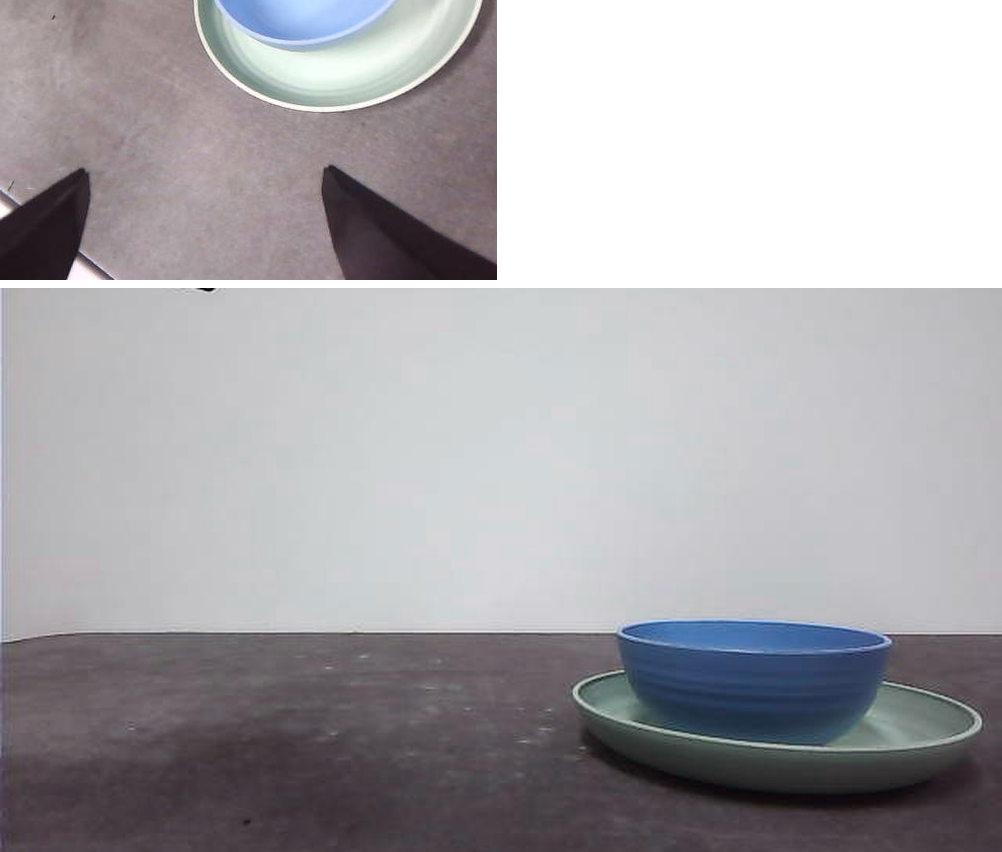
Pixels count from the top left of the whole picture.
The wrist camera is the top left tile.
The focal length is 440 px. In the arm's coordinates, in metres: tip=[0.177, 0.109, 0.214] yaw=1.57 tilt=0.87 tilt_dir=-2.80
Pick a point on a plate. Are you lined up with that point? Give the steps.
Plate: at (435, 28)
Where the gripper would land if lowered vertically: (315, 240)
Offset right in the image ≈ 0.093 m
Offset up in the image ≈ 0.131 m
Image right, in the arm's axes = (cos(yaw), sin(yaw)) = (cos(1.57), sin(1.57)) = (0.001, 1.000)
Image up, in the arm's axes = (-sin(yaw), cos(yaw)) = (-1.000, 0.001)
Move = offset right × image right + offset up × image up = 0.093 × (0.001, 1.000) + 0.131 × (-1.000, 0.001) = (-0.131, 0.093) m
Goal = tip + move = (0.177, 0.109) + (-0.131, 0.093) = (0.046, 0.202) m
Distance to move = √((-0.131)² + 0.093²) = 0.161 m
Lined up (within 0.02 m)? 0.161 ≥ 0.02, so no
